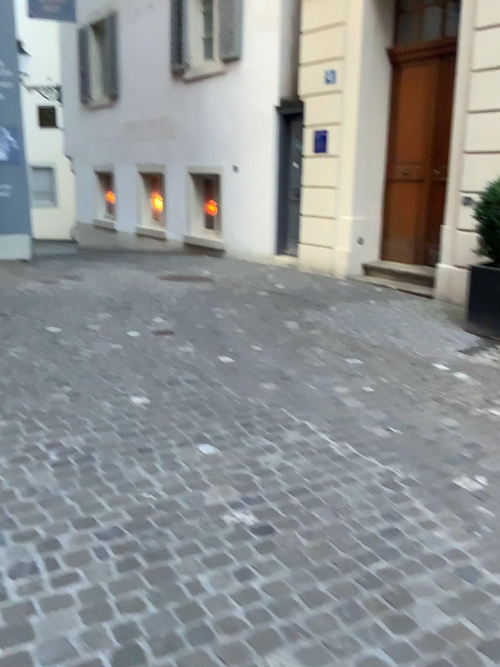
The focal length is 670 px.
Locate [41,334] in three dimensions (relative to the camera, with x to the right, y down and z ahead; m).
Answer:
(-1.48, 0.01, 4.71)

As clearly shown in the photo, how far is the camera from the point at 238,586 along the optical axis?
6.96 ft

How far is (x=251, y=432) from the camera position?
341cm

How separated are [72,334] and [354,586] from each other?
3167 millimetres

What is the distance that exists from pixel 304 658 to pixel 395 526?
873 millimetres

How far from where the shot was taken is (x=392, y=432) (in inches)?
142

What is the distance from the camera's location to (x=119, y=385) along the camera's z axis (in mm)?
3885

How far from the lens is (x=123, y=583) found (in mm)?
2105

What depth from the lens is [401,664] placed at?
186 centimetres

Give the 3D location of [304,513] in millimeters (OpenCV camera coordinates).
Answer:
(213, 703, 2613)

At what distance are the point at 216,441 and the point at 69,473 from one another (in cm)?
74

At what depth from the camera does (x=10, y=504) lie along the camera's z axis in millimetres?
2526

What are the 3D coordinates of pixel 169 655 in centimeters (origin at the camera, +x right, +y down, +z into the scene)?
(-22, 87, 182)

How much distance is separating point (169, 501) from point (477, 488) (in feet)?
4.54

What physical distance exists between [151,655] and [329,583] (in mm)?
658

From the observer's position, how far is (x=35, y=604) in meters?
1.96

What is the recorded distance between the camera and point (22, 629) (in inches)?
73.0
